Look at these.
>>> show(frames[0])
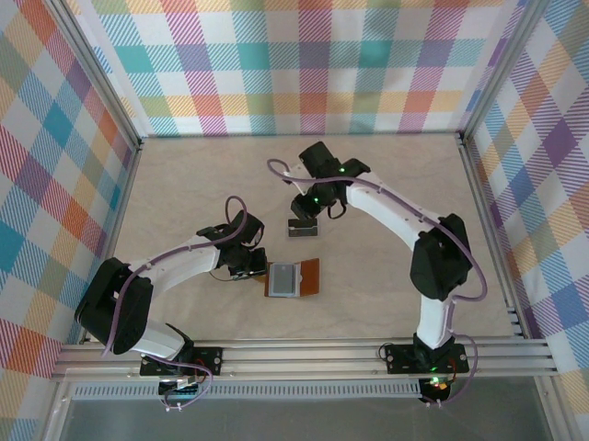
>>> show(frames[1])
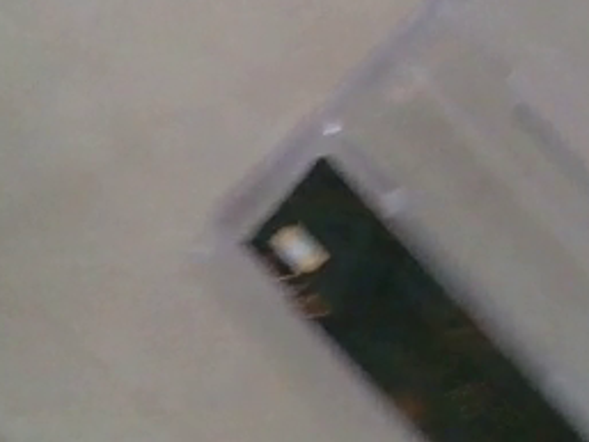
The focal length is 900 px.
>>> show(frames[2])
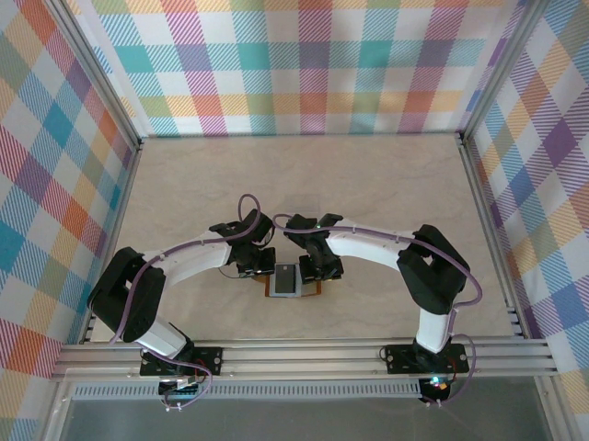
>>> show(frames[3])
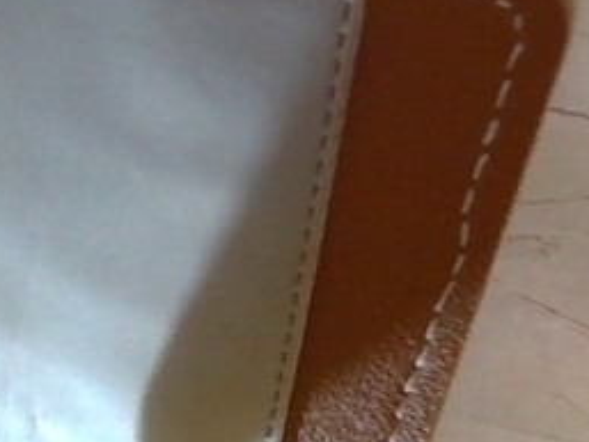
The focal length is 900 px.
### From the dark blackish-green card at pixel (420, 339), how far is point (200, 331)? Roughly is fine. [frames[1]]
Estimated: 6 cm.

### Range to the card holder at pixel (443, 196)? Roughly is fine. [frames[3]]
Maybe 9 cm.

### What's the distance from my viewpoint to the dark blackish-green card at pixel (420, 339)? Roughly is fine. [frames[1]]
The dark blackish-green card at pixel (420, 339) sits about 21 cm away.

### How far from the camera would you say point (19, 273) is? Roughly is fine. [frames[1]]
About 25 cm.

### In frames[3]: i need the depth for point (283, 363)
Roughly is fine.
Depth: 10 cm.

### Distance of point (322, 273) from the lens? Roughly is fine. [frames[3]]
It's about 10 cm away.

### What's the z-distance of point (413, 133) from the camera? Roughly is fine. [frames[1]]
About 24 cm from the camera.

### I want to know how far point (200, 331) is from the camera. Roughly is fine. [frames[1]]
Estimated at 24 cm.

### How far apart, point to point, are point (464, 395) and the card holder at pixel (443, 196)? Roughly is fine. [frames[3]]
It's about 4 cm.

